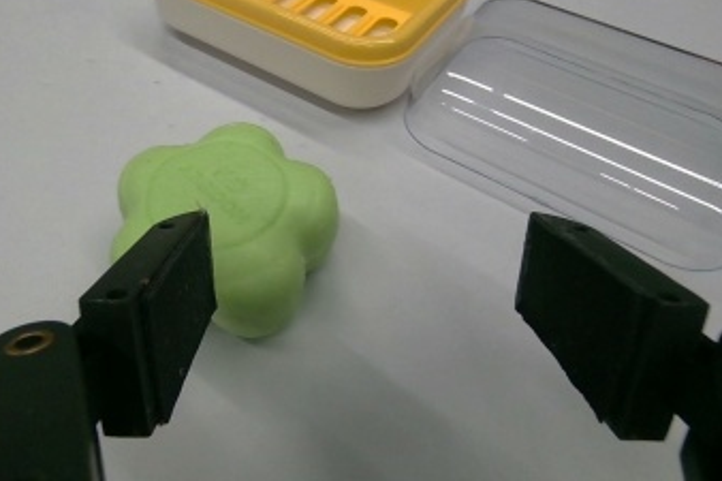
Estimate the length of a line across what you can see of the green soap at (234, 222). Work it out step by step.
Actual span ~ 5.9 cm
Edge pixels: (136, 159), (308, 270)
Apparent span = sqrt((308 - 136)**2 + (270 - 159)**2) = 205 px
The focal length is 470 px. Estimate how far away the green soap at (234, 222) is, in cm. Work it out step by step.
Depth = focal length * actual span / apparent span = 470 * 5.9 / 205 = 13.5 cm
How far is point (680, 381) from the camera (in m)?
0.07
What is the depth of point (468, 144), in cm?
18.9
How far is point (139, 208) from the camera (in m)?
0.12
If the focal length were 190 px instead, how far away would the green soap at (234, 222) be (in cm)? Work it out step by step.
Depth = focal length * actual span / apparent span = 190 * 5.9 / 205 = 5.5 cm
